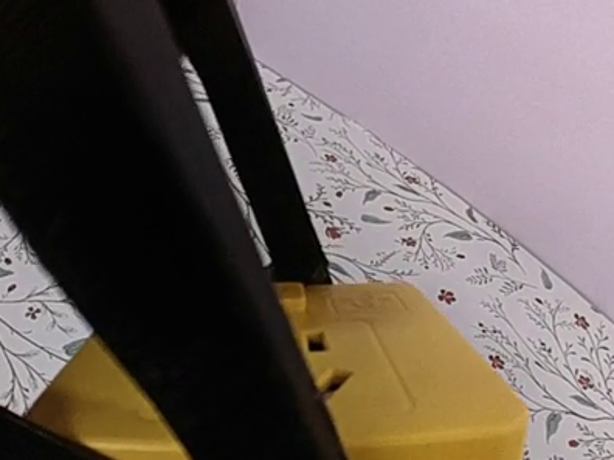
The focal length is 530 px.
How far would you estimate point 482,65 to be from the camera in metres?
0.500

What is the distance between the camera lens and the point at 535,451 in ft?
1.114

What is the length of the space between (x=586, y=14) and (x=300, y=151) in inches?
13.07

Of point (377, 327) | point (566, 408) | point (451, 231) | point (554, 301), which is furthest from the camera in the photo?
point (451, 231)

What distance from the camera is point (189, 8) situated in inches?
3.66

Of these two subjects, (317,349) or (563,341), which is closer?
(317,349)

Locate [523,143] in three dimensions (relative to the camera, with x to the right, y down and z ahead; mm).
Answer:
(216, -88, 497)

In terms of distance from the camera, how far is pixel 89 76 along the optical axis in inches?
1.02

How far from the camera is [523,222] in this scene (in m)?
0.524

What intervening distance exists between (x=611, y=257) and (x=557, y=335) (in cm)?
9.8

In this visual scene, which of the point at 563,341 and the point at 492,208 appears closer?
the point at 563,341

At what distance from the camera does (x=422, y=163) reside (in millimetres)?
602

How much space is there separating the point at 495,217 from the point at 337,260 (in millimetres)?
205

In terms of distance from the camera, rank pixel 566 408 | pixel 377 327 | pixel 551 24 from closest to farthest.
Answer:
pixel 377 327
pixel 566 408
pixel 551 24

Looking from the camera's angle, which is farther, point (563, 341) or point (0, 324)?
point (563, 341)

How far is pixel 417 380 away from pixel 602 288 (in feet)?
1.629

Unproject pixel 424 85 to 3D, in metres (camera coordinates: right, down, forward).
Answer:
(0.131, -0.160, 0.566)

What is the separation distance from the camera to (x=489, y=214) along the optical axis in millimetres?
554

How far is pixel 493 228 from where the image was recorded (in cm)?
54.1

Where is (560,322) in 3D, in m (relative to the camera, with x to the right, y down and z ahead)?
(0.237, 0.083, 0.450)

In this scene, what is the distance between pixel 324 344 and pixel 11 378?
1.026 ft

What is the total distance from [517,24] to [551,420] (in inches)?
13.95

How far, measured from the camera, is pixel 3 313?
341 mm
